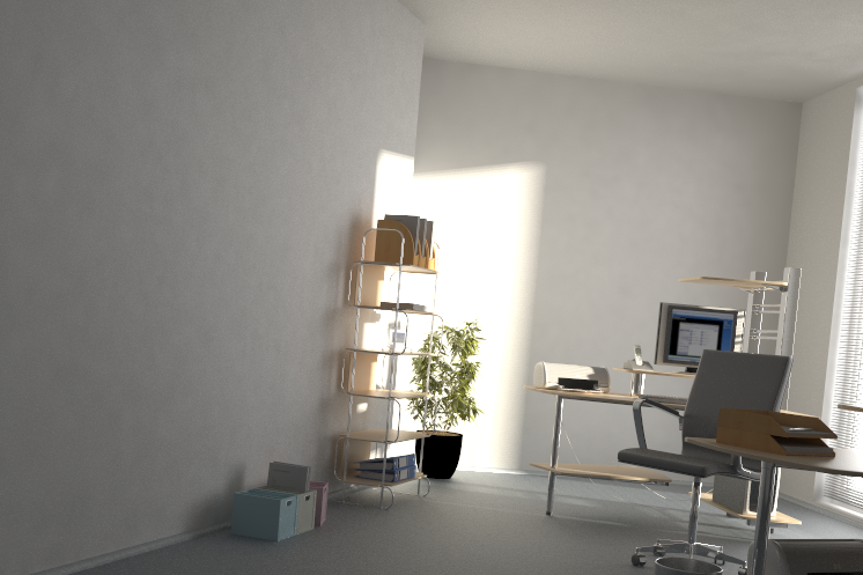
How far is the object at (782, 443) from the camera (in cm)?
339.5
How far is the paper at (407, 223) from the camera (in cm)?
598.1
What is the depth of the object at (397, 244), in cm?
596.2
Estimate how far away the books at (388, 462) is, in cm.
608.3
